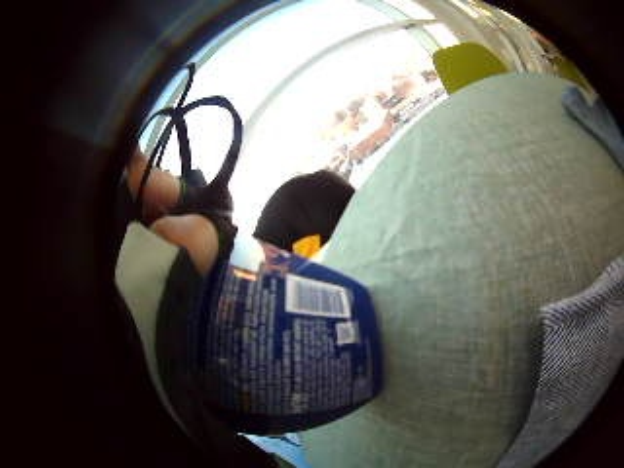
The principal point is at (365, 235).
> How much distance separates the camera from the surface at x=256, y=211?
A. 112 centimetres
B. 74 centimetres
A
